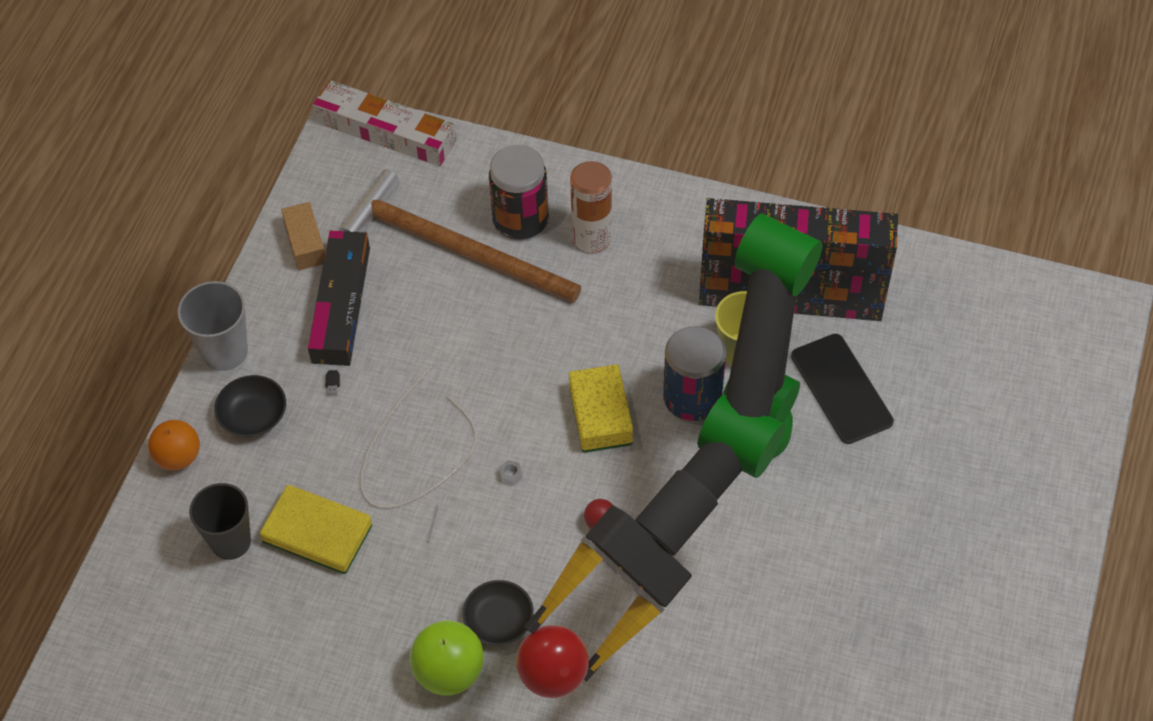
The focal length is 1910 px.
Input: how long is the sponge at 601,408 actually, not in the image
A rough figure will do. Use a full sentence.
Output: From one end to the other, the sponge at 601,408 is roughly 0.1 meters.
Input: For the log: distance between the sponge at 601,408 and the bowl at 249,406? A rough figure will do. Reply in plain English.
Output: Straight-line distance, the sponge at 601,408 to the bowl at 249,406: 0.4 meters.
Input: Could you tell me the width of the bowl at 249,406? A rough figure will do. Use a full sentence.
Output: The breadth of the bowl at 249,406 is about 0.1 meters.
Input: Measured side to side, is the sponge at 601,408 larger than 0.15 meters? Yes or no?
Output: No
